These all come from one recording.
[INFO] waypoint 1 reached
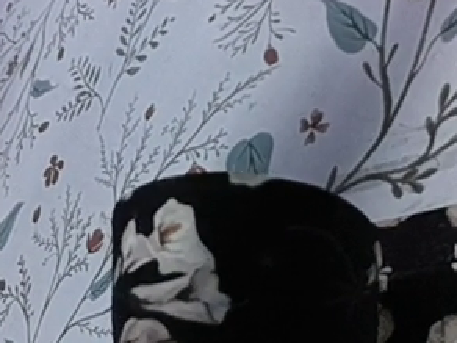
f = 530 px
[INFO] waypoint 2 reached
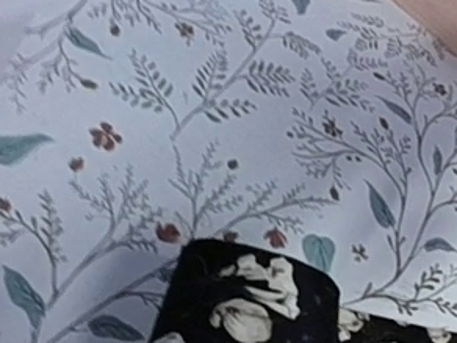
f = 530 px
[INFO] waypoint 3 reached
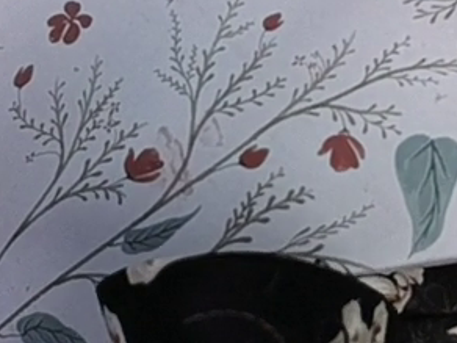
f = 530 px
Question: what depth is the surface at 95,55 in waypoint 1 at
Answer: Its depth is about 27.5 cm.

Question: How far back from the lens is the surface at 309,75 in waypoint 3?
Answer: Close to 15.2 cm.

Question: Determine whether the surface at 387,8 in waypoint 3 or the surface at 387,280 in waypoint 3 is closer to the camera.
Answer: The surface at 387,280 in waypoint 3 is nearer the lens.

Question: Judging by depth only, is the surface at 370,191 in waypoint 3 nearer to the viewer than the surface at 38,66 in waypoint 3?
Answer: yes

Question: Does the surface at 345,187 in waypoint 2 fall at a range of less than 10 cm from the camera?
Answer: no

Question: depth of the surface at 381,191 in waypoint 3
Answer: Maybe 13.8 cm.

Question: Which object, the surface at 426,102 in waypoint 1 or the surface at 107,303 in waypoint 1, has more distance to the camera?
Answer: The surface at 107,303 in waypoint 1 is deeper.

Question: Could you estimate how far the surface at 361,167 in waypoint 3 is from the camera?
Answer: The depth is 14.1 cm.

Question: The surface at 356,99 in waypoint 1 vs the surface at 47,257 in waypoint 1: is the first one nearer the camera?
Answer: yes

